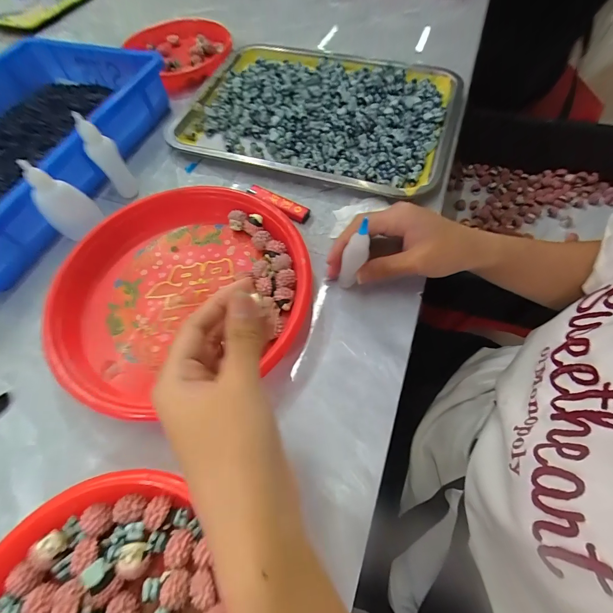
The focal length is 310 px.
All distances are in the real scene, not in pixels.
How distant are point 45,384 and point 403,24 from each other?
0.798 meters

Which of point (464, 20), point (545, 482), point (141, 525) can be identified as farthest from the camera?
point (464, 20)

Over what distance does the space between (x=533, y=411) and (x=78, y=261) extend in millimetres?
419

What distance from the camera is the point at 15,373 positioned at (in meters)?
0.280

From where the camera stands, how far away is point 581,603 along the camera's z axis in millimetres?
152

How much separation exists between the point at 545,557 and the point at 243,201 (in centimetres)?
35.7

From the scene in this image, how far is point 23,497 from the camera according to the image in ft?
0.778

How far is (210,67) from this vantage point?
0.492 metres

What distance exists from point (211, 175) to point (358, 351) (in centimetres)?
28.8

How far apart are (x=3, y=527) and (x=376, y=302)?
13.34 inches

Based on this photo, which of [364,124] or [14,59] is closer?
[364,124]

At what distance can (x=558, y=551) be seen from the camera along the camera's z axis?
16.3cm

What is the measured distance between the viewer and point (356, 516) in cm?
22.0

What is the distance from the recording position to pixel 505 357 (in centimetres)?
39.4

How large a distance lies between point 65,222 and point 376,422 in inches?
14.40

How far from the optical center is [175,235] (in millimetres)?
349

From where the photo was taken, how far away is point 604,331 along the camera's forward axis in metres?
0.207

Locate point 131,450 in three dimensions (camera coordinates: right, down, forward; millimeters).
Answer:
(-138, 114, 248)

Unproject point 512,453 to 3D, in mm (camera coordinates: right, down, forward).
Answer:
(143, 102, 218)

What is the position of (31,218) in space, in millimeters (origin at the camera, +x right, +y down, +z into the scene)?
(-270, -87, 309)

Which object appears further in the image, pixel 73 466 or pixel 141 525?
pixel 73 466

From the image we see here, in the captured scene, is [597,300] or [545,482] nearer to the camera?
[545,482]

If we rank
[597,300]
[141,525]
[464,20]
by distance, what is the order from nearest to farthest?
1. [141,525]
2. [597,300]
3. [464,20]
